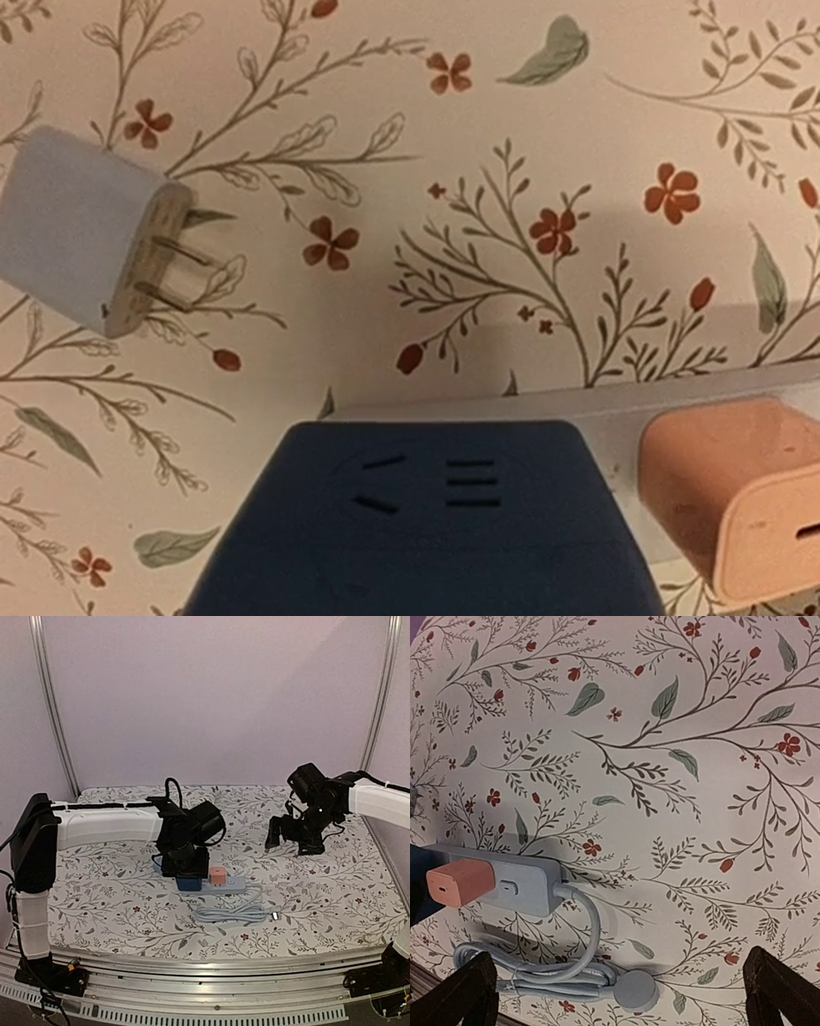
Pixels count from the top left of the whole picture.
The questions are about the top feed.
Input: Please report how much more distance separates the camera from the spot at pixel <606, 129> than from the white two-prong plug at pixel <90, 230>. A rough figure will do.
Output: 23 mm.
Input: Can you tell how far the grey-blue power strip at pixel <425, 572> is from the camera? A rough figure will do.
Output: 65 mm.
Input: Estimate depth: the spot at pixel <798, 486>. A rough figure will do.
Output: 83 mm.
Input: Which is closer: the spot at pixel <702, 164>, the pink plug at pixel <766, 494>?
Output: The pink plug at pixel <766, 494>.
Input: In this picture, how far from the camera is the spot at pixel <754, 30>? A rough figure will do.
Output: 140 mm.
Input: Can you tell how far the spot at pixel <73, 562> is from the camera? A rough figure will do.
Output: 161 mm.
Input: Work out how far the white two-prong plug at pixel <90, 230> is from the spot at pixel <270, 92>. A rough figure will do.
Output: 58 mm.
